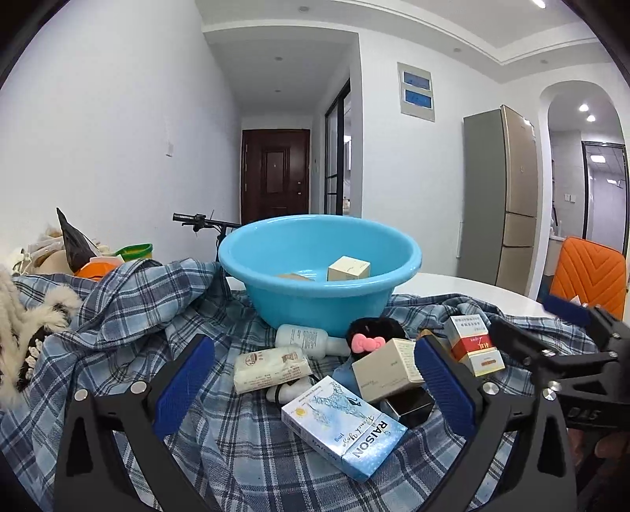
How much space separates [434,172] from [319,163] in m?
2.150

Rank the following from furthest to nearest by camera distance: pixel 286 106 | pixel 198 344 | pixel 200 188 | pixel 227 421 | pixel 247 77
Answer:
1. pixel 286 106
2. pixel 247 77
3. pixel 200 188
4. pixel 227 421
5. pixel 198 344

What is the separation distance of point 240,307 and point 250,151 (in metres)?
4.124

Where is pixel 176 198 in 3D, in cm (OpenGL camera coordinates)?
(-90.2, 44.3, -135.4)

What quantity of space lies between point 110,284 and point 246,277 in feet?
0.585

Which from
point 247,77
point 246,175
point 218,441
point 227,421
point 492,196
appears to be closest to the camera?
point 218,441

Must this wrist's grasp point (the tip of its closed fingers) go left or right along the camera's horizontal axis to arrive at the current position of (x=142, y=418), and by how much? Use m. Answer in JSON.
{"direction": "left", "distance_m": 0.050}

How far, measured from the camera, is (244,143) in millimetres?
3758

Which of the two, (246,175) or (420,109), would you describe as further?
(246,175)

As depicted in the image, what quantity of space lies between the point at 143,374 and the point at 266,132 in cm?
440.1

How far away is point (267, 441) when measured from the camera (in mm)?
162

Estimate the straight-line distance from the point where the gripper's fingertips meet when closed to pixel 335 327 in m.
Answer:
0.171

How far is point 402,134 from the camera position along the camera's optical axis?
1.534 metres

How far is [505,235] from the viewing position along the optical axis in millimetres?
1331

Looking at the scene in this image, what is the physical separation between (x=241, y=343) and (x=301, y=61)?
9.277ft

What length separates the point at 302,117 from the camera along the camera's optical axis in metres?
3.680

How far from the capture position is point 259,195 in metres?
4.083

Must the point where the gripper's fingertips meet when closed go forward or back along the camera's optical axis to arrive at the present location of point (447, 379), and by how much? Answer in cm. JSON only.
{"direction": "back", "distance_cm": 5.9}

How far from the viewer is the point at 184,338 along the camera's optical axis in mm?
258

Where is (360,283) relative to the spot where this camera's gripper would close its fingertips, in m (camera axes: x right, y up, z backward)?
(0.046, 0.017, -0.110)

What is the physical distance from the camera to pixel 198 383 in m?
0.082

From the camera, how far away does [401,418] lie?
159 mm

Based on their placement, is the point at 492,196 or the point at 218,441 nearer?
the point at 218,441

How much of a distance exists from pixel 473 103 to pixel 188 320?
2.543 metres

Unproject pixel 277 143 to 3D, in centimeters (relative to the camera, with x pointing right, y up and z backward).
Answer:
(-65.6, 216.1, -385.0)

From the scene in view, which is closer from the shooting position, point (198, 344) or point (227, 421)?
point (198, 344)

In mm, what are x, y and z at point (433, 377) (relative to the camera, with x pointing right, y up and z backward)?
(48, -45, -82)
